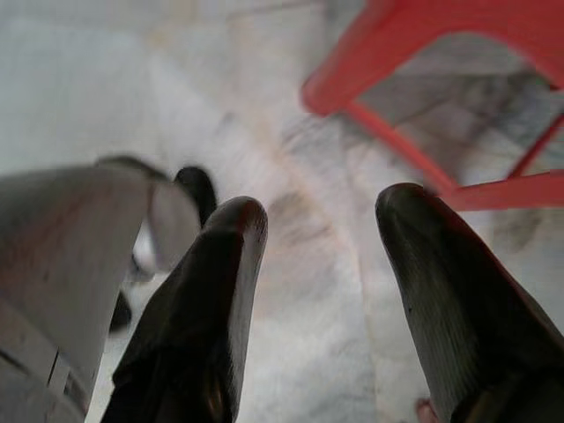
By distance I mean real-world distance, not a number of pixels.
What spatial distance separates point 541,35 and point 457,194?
0.366 metres

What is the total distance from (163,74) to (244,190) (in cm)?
23.9

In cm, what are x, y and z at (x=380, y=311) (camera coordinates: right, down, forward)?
(17.7, 18.8, 64.4)

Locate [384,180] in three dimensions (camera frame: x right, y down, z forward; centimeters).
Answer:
(17.8, -4.8, 62.0)

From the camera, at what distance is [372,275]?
2.093 ft

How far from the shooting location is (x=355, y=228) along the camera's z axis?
630 mm

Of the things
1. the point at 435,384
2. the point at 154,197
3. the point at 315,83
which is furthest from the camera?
the point at 315,83

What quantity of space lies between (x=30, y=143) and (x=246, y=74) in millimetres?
391

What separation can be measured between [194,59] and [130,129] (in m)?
0.161

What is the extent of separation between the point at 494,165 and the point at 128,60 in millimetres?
645

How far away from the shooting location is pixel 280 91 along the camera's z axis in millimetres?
605

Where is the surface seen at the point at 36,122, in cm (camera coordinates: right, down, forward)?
(-42.1, -14.6, 60.5)

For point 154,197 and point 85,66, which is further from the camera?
point 85,66

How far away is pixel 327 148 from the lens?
24.21 inches

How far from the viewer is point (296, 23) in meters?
0.587

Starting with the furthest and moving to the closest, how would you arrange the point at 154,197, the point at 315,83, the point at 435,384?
the point at 315,83 → the point at 154,197 → the point at 435,384

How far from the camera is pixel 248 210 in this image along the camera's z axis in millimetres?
91

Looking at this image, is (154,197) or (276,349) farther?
(276,349)

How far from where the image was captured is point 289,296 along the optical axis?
0.643 metres

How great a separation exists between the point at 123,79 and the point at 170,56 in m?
0.088

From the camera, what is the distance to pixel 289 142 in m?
0.615

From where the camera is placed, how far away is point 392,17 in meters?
0.286

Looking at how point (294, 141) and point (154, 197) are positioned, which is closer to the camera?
point (154, 197)
